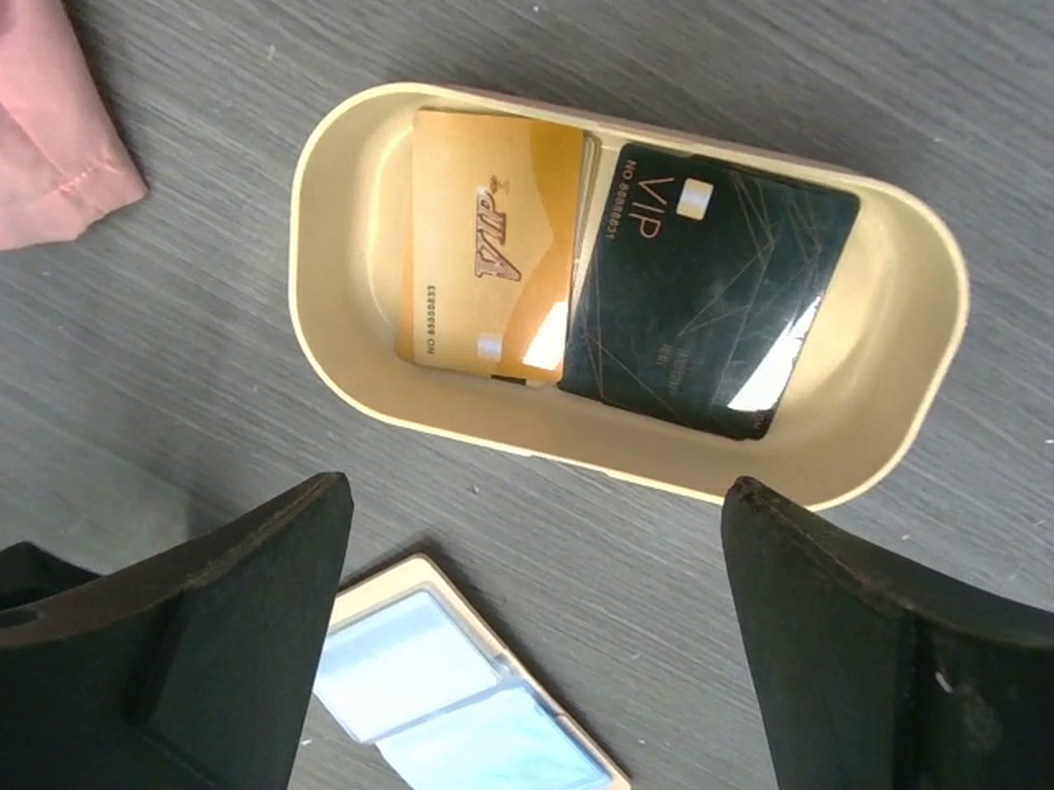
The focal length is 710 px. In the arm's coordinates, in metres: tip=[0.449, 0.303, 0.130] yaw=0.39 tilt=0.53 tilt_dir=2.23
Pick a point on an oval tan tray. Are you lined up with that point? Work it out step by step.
Oval tan tray: pixel (349, 183)
Spot straight below the gripper: (580, 350)
Gap right in the image ≈ -0.075 m
Gap up in the image ≈ 0.055 m
Image right, in the arm's axes = (cos(yaw), sin(yaw)) = (cos(0.39), sin(0.39)) = (0.925, 0.380)
Image up, in the arm's axes = (-sin(yaw), cos(yaw)) = (-0.380, 0.925)
Move = gap right × image right + gap up × image up = -0.075 × (0.925, 0.380) + 0.055 × (-0.380, 0.925) = (-0.090, 0.022) m
Target = tip + move = (0.449, 0.303) + (-0.090, 0.022) = (0.359, 0.325) m
Distance to move = √((-0.090)² + 0.022²) = 0.093 m
Lined up (within 0.02 m)? 0.093 ≥ 0.02, so no
